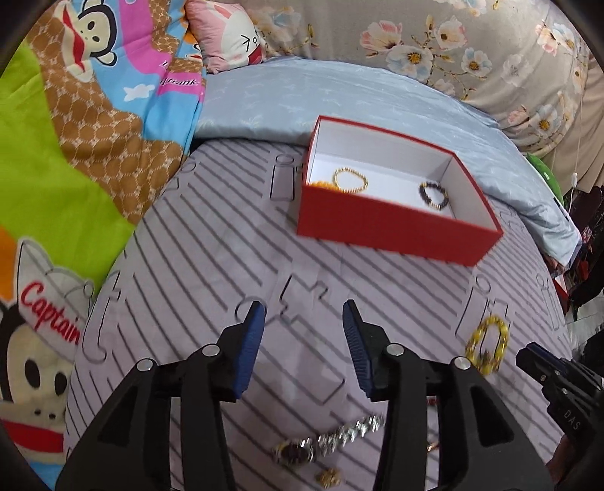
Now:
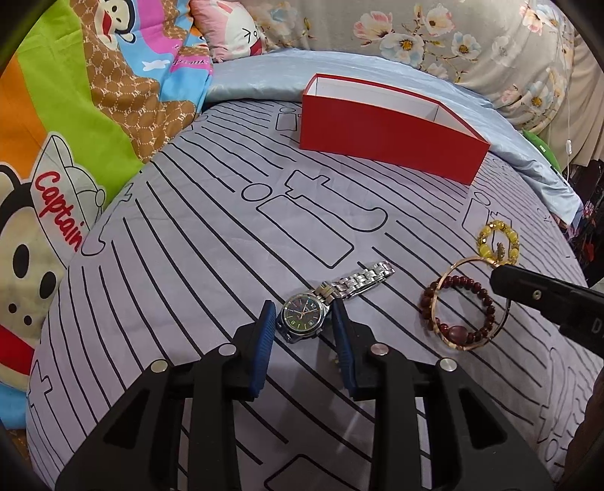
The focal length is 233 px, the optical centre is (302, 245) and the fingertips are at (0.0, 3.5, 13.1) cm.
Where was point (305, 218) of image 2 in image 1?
[300, 349]
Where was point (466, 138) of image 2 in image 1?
[478, 231]
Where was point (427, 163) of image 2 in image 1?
[433, 252]
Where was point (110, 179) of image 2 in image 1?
[94, 270]
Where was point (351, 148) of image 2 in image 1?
[353, 239]
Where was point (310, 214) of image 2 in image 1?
[305, 346]
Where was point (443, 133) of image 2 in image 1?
[456, 228]
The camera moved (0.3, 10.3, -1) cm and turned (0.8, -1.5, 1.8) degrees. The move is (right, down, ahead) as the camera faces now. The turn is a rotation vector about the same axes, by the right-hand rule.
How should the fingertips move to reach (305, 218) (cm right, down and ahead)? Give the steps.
Match in image 1: (300, 349)
Lens distortion: small
With the camera's turn undone = (300, 349) rotated by (-0.8, 1.5, -1.8) degrees = (309, 353)
Parallax in y = 353 − 218 = 135 px
Pixels from centre = 353 − 245 = 108 px
Depth = (focal length × move down − pixels from centre × move ahead) / parallax = (233 × 10.3 − 108 × (-1)) / 135 = (2399.9 − (-108)) / 135 = 2507.9 / 135 = 18.6 cm
Right of the camera = (x − centre x) × depth / focal length = (305 − 302) × 18.6 / 233 = 0.2 cm
Down from the camera = (y − centre y) × depth / focal length = (218 − 245) × 18.6 / 233 = -2.2 cm
Offset = (right, down, depth) − fingertips = (0.2, -2.2, 18.6) − (0.0, 3.5, 13.1) = (0.2, -5.7, 5.5) cm
Would closing now pinch that exact spot? no
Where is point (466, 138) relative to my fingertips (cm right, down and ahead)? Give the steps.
Match in image 1: (478, 231)
Lens distortion: too large to triangulate
Depth ≈ 19.4 cm
Right of the camera ≈ 18.5 cm
Down from the camera ≈ -12.0 cm
Offset = (right, down, depth) − fingertips = (18.5, -12.0, 19.4) − (0.0, 3.5, 13.1) = (18.5, -15.5, 6.3) cm
Would closing now pinch that exact spot? no
